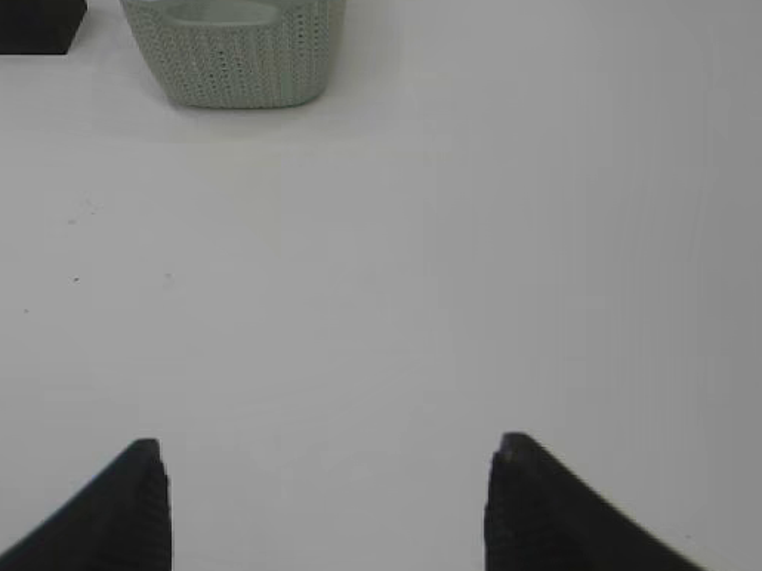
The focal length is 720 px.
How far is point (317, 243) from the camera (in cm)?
44.9
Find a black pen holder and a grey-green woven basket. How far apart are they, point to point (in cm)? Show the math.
Black pen holder: pixel (15, 11), depth: about 55.8 cm
Grey-green woven basket: pixel (231, 45), depth: about 47.7 cm
Offset in the image plane: about 18.3 cm
Depth offset = 55.8 - 47.7 = 8.1 cm
Total distance = sqrt(offset in the image plane^2 + depth offset^2) = sqrt(18.3^2 + 8.1^2) = 20.0 cm
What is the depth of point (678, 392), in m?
0.375
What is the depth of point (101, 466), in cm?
36.2
